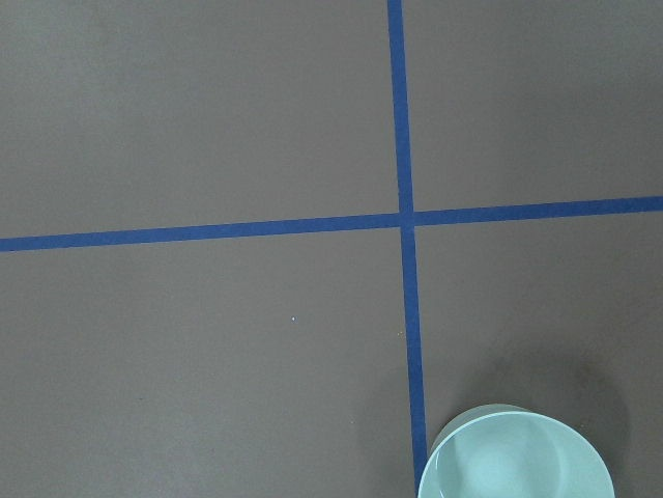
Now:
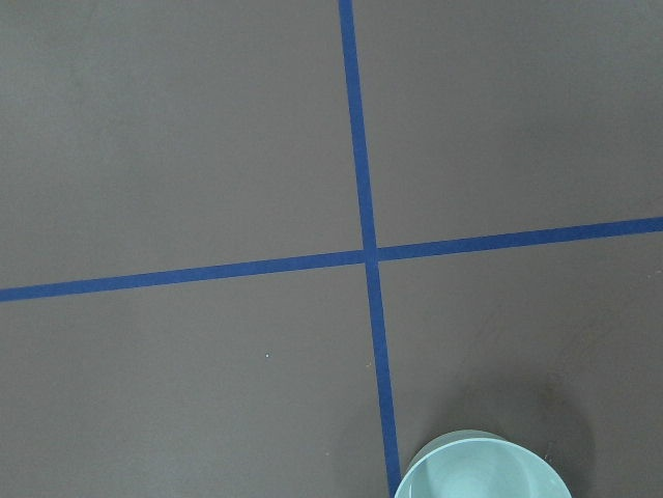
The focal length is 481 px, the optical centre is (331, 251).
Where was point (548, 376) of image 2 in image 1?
[586, 352]
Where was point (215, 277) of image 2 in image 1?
[242, 235]
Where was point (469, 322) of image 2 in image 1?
[507, 293]
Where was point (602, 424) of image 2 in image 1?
[639, 404]
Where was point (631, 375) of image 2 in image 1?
out of view
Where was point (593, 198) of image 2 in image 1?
[645, 168]
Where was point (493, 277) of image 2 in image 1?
[535, 247]
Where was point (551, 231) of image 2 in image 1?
[599, 201]
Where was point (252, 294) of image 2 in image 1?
[280, 254]
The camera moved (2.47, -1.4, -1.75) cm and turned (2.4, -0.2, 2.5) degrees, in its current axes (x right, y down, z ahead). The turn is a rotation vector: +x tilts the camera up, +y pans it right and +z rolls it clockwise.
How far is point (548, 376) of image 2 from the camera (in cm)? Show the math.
In image 1: (586, 352)
Lens distortion: small
With the camera's turn undone = (586, 352) rotated by (-2.4, 0.2, -2.5) degrees = (595, 362)
Disparity in x = 595 − 548 = 47 px
Pixels from centre = 595 − 331 = 264 px
Depth = (focal length × move right − pixels from centre × move ahead) ÷ disparity = (481 × 2.47 − 264 × (-1.75)) ÷ 47 = (1188.07 − (-462)) ÷ 47 = 1650.07 ÷ 47 = 35.1 cm
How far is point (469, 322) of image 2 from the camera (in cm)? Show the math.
In image 1: (507, 293)
Lens distortion: small
With the camera's turn undone = (507, 293) rotated by (-2.4, 0.2, -2.5) degrees = (512, 306)
Disparity in x = 512 − 469 = 43 px
Pixels from centre = 512 − 331 = 181 px
Depth = (focal length × move right − pixels from centre × move ahead) ÷ disparity = (481 × 2.47 − 181 × (-1.75)) ÷ 43 = (1188.07 − (-316.75)) ÷ 43 = 1504.82 ÷ 43 = 35.0 cm
